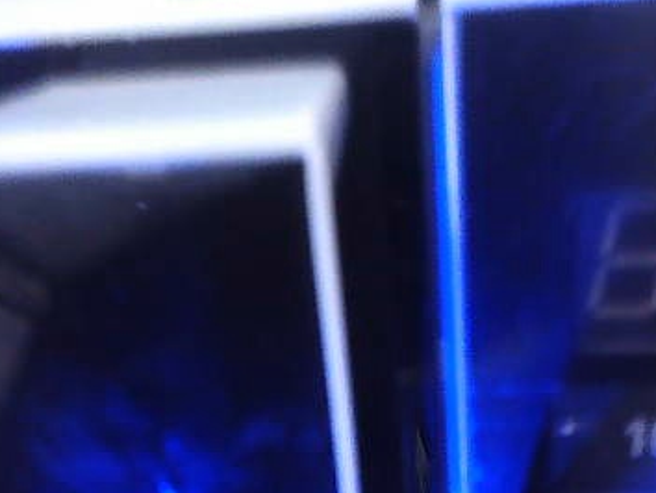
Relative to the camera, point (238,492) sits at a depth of 0.08 m.
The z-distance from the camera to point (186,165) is 0.07 m.
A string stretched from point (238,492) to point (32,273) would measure 0.03 m.
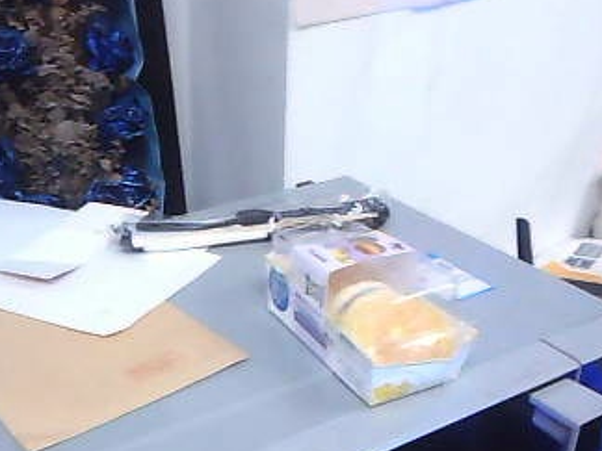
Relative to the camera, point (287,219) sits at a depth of 0.66 m.
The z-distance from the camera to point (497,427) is 0.49 m.
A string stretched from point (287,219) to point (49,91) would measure 0.28 m.
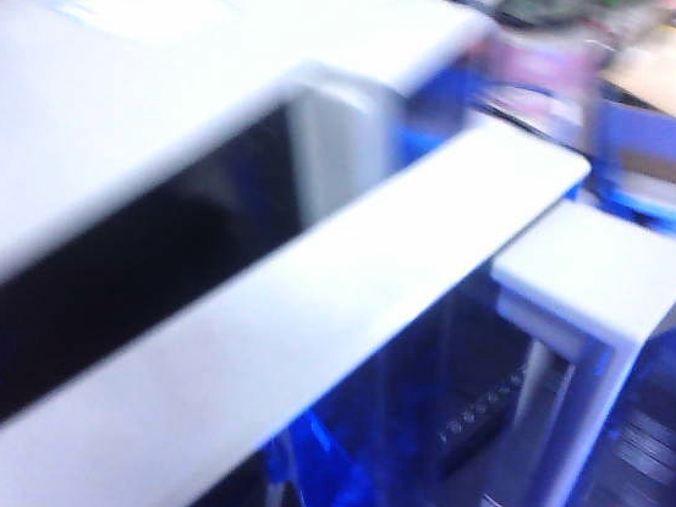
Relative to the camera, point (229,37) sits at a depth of 0.21 m.
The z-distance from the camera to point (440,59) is 0.20 m.
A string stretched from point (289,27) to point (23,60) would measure 0.10 m.
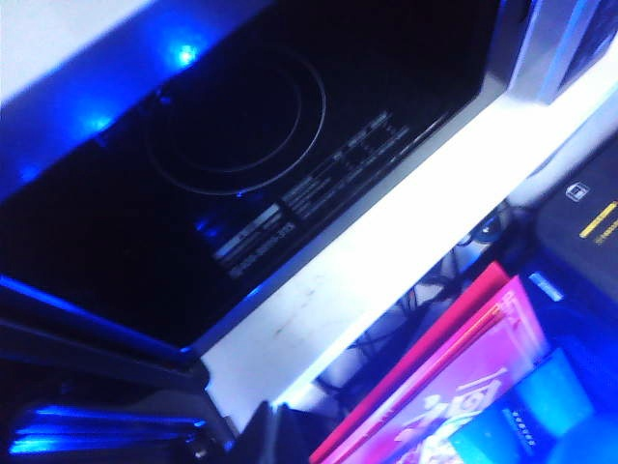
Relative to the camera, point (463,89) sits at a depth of 0.35 m.
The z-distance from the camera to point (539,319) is 0.71 m.
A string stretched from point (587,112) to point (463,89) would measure 0.14 m.
